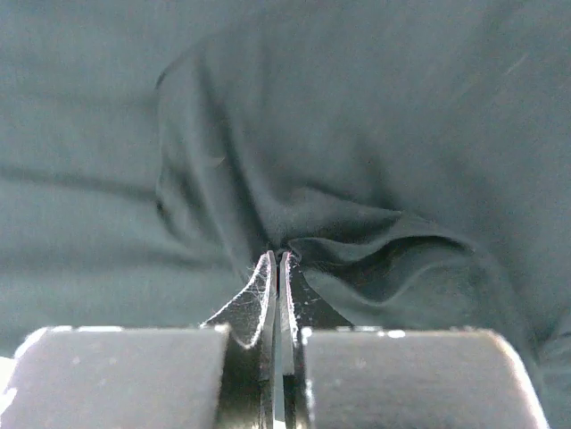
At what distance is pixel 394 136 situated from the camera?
0.17 meters

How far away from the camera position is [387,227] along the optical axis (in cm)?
17.7

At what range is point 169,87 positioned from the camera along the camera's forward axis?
175 mm

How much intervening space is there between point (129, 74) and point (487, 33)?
0.557 feet

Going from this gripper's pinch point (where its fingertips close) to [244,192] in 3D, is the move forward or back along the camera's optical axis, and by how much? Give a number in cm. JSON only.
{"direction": "forward", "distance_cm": 3.5}

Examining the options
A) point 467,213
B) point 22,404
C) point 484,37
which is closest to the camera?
point 22,404

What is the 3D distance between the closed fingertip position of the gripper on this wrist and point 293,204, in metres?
0.04

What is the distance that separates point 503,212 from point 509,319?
59mm

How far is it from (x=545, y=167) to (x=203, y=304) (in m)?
0.19

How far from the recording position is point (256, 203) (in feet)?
0.60

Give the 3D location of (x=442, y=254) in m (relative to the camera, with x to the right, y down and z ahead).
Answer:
(0.081, 0.020, 0.178)

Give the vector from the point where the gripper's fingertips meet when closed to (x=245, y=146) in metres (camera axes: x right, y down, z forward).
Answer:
(-0.017, -0.056, 0.029)

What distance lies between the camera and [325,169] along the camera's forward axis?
17.6 centimetres

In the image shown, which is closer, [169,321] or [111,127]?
[111,127]

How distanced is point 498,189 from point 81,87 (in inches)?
8.55

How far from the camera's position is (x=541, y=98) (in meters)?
0.15

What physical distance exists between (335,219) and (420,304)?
0.218 ft

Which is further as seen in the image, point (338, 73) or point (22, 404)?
point (338, 73)

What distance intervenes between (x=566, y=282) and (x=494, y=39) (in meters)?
0.12

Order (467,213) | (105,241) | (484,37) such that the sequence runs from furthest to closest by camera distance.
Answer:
(105,241)
(467,213)
(484,37)

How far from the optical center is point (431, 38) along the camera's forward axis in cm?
15.5

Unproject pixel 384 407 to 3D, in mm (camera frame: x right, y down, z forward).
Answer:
(9, 16, 30)

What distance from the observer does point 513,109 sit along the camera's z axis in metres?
0.16

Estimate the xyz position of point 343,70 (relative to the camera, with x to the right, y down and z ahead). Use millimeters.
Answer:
(28, -68, 163)

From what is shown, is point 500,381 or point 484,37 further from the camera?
point 484,37

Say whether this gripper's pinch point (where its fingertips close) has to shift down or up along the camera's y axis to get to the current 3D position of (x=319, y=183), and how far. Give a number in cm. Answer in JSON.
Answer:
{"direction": "up", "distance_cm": 3.7}

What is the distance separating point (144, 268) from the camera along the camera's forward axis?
0.20 meters
